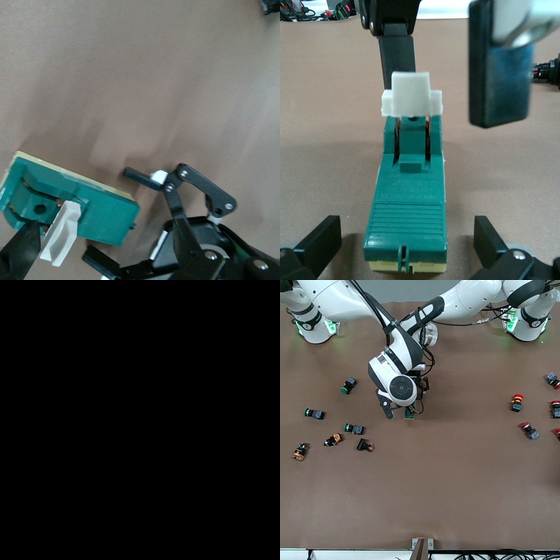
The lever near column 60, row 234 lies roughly 1.4 inches from the fingertips.
